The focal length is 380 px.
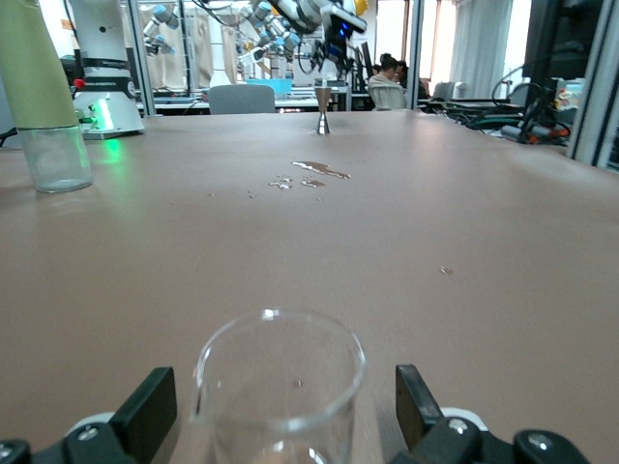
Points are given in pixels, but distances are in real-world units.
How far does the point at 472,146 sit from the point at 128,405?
805 millimetres

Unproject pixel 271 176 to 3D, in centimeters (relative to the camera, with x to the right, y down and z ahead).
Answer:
(-6.1, -8.7, 57.0)

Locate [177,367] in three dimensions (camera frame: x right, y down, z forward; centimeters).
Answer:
(-7.0, 7.0, 19.3)

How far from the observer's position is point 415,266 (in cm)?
29.2

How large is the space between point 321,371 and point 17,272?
26.4cm

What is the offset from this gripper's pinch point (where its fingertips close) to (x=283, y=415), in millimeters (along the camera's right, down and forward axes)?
(-2, 21, 2)

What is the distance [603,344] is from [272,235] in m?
0.256

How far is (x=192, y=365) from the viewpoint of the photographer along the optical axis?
0.195 metres

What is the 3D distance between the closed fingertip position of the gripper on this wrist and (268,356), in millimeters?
39

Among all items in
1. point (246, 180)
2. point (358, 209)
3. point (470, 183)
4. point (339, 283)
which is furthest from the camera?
point (246, 180)

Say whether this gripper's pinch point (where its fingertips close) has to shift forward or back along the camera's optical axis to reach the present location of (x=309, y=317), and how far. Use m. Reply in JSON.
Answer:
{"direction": "forward", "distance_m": 0.069}

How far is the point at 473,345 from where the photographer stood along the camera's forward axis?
20.5 cm

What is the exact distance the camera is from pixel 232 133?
102.1 centimetres

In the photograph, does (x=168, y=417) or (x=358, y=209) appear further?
(x=358, y=209)

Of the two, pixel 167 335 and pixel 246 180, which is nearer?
pixel 167 335

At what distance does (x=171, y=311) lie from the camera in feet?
0.792

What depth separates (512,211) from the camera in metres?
0.407

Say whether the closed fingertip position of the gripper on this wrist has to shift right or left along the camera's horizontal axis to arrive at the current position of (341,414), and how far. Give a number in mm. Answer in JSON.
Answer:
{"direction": "right", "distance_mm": 24}

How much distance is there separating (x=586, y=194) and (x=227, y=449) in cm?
49.5

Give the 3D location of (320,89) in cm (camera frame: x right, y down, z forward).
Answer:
(2.2, -35.4, 91.7)

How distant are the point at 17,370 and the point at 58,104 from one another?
0.413 metres

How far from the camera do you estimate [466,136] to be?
2.987 ft

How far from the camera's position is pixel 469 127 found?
1.113 meters

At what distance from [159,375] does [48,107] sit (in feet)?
1.589

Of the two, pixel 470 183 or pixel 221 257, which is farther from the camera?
pixel 470 183

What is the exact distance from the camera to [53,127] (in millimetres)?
482

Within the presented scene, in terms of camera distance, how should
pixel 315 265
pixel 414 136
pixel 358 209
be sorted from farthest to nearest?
pixel 414 136
pixel 358 209
pixel 315 265
